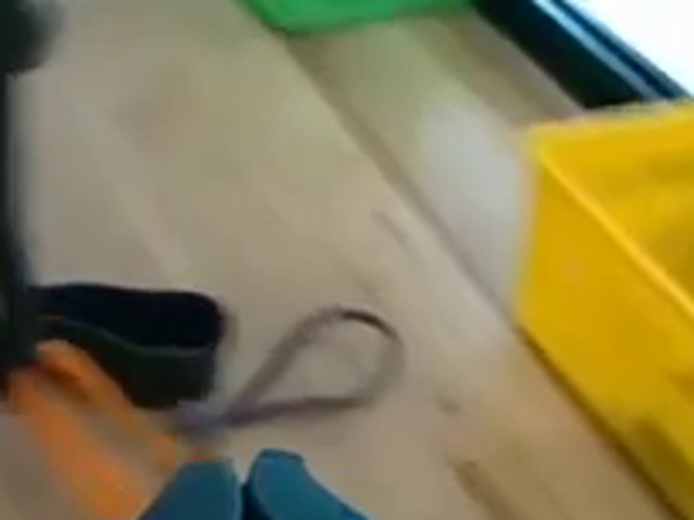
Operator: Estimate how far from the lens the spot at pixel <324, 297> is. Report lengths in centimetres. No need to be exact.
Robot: 32
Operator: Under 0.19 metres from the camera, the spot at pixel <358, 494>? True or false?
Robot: false
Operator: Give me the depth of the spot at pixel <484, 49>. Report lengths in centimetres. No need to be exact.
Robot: 45
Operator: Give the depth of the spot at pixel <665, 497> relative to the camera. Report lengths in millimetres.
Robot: 294
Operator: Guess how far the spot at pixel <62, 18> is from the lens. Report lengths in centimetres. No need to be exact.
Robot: 41
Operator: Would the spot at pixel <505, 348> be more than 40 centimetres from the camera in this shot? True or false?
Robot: false
